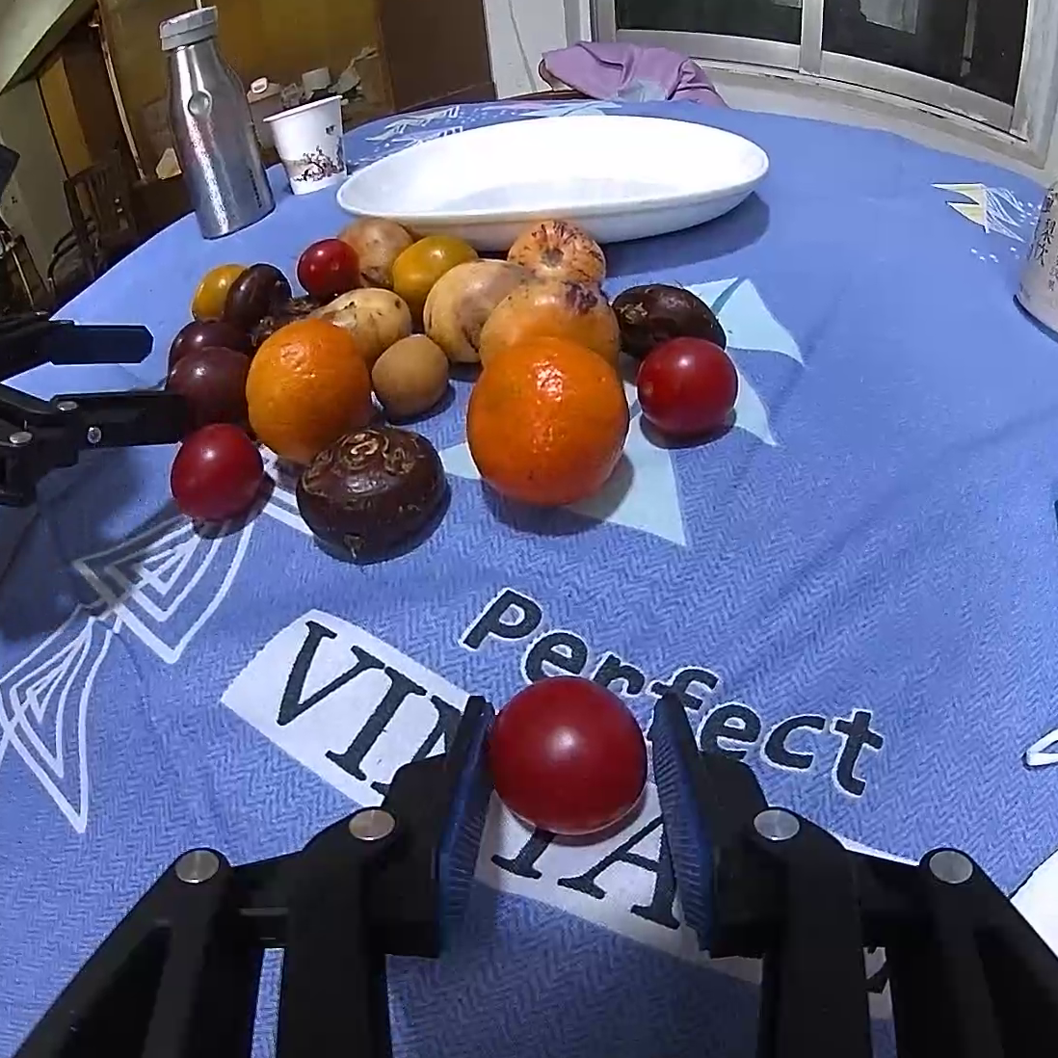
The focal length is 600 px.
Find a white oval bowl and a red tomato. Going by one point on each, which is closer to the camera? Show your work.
White oval bowl: pixel (551, 174), depth ~ 34.3 cm
Red tomato: pixel (567, 753), depth ~ 10.1 cm
Depths: 10.1 < 34.3
Answer: red tomato
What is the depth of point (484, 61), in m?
1.12
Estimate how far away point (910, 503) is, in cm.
16.1
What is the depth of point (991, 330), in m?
0.23
